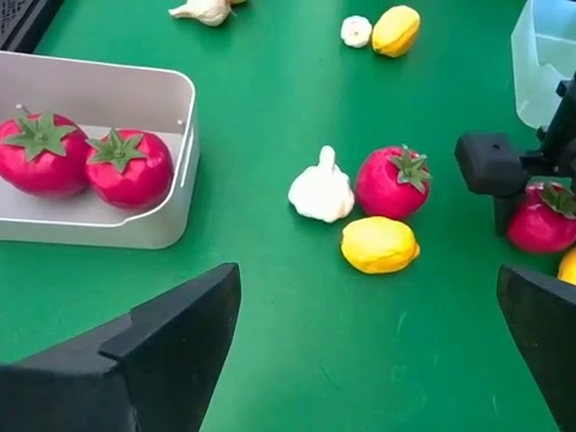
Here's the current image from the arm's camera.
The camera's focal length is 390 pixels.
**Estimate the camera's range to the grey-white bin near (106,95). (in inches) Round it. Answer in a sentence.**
The depth is 14 inches.

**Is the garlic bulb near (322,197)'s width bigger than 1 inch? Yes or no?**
yes

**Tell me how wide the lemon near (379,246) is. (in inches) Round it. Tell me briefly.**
Maybe 3 inches.

